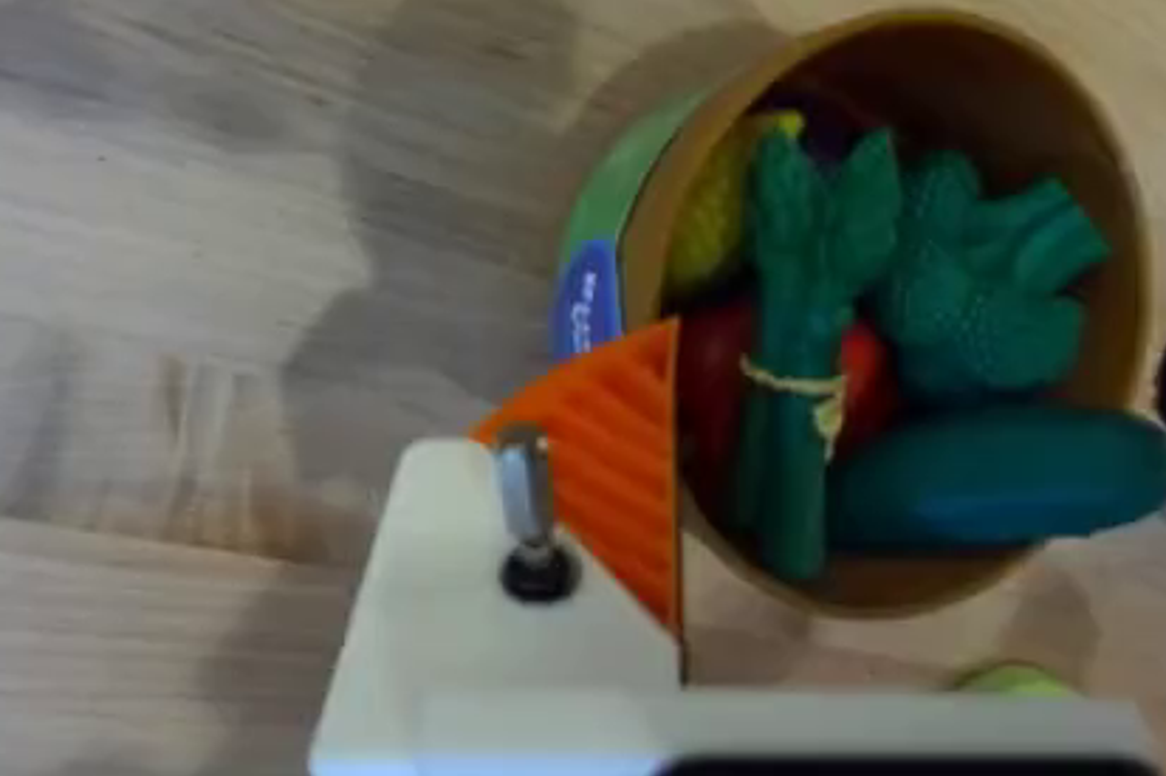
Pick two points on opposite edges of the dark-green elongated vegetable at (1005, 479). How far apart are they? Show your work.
Real span ≈ 3.1 cm
Opposite edges: (1001, 409), (1010, 542)
Apparent span = √((1010 − 1001)² + (542 − 409)²) = 133 px
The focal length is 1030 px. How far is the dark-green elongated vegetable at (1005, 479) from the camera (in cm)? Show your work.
Distance = focal length × real span / apparent span = 1030 × 3.1 / 133 = 24.0 cm
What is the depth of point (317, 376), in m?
0.267
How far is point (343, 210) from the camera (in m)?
0.265
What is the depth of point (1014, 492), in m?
0.233
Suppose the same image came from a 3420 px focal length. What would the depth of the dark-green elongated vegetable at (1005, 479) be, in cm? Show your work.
Distance = focal length × real span / apparent span = 3420 × 3.1 / 133 = 79.7 cm
